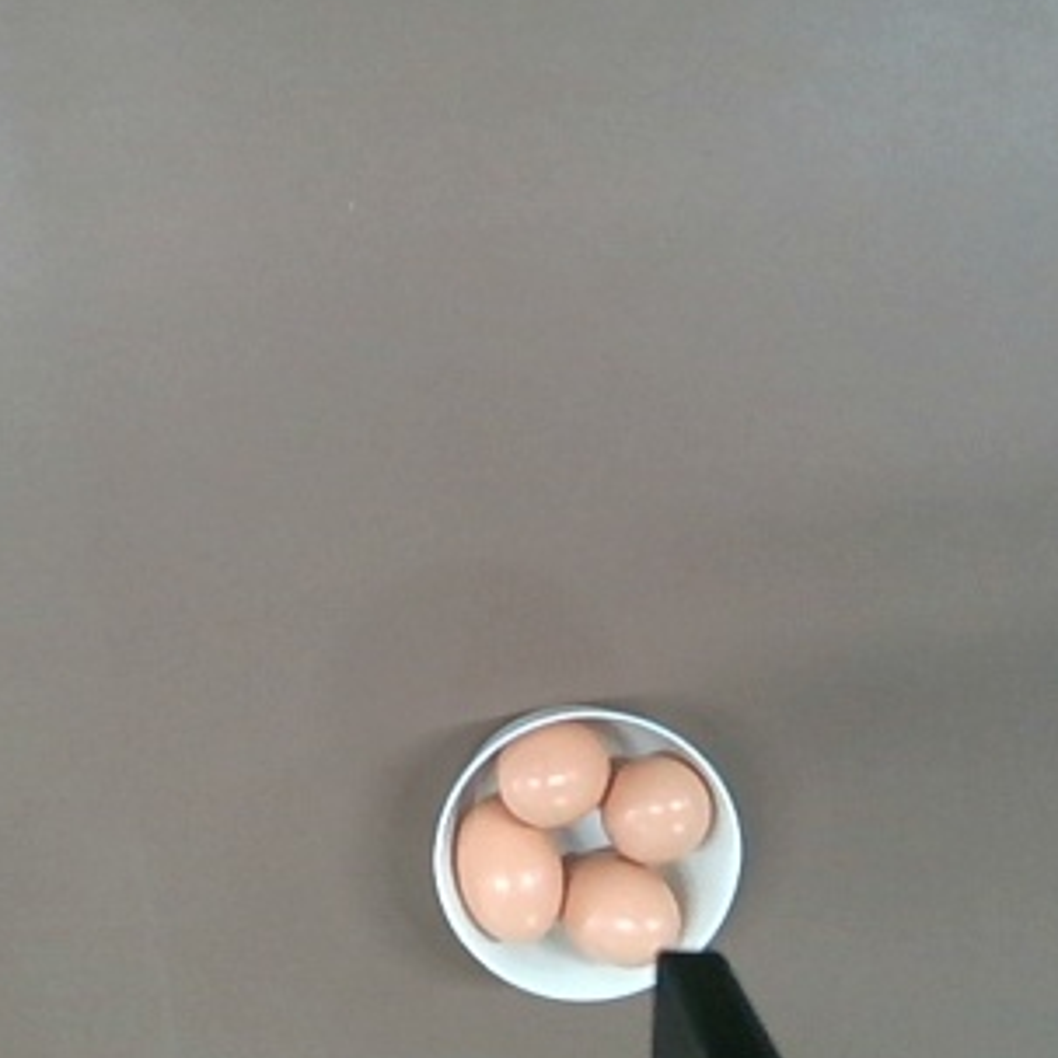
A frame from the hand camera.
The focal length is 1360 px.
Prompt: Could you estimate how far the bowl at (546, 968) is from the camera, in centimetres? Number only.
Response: 52.9

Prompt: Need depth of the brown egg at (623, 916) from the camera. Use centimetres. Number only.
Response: 51.4

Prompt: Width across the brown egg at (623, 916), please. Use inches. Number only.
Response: 1.7

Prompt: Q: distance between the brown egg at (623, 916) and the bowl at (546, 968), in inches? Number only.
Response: 1.6

